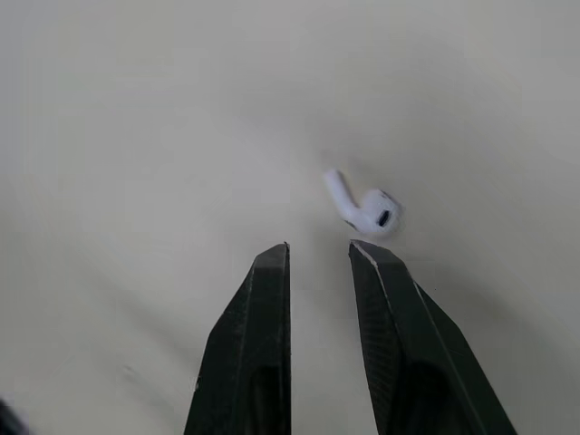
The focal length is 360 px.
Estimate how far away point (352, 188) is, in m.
0.121
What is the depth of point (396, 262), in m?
0.078
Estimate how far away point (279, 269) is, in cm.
7.9
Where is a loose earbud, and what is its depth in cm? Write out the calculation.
Location: (365, 206)
Endpoints: (329, 192), (397, 224)
Apparent size = sqrt((397 - 329)**2 + (224 - 192)**2) = 75 px
Physical size ~ 2.5 cm
Depth = focal length * physical size / apparent size = 360 * 2.5 / 75 = 12.0 cm
